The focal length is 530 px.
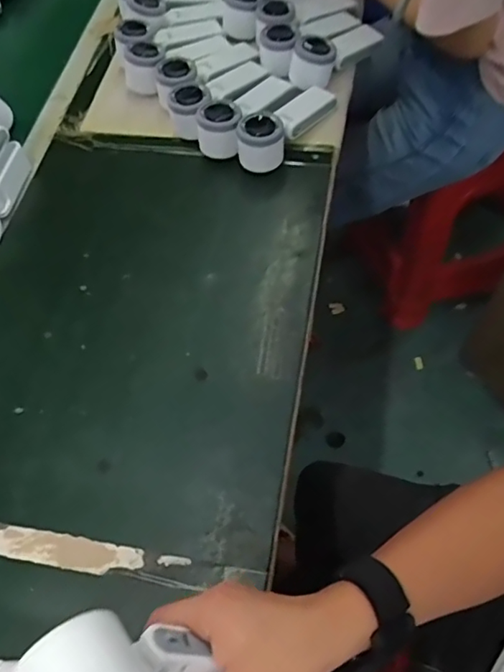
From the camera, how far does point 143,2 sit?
78.7cm

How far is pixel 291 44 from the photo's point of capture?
2.323ft

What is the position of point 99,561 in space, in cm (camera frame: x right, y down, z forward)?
(-13.7, 20.2, 47.4)

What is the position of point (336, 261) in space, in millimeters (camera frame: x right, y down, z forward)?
(213, -187, 1332)

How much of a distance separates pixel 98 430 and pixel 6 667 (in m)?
0.20

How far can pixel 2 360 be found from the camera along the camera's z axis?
22.79 inches

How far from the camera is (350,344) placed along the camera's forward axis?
1387 mm

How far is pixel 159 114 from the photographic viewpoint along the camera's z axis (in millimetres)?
760

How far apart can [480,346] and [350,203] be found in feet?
1.46

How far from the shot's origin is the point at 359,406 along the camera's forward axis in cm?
131.5

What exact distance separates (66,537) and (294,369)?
10.59 inches

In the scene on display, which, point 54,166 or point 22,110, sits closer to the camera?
point 54,166

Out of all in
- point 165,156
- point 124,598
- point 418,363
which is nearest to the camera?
point 124,598

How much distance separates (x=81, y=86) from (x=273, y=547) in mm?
709

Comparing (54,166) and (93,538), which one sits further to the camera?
(54,166)

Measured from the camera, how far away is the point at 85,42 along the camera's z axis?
0.86 meters

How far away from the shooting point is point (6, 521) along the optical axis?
501 mm

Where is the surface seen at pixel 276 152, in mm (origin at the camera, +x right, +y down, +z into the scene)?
(30, -231, 665)

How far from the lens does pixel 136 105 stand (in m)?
0.78

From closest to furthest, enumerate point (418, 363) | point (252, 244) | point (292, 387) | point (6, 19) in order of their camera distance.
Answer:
1. point (292, 387)
2. point (252, 244)
3. point (6, 19)
4. point (418, 363)

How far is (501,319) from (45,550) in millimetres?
959

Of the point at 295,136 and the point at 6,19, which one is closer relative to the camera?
the point at 295,136

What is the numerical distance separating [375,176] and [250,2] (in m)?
0.35
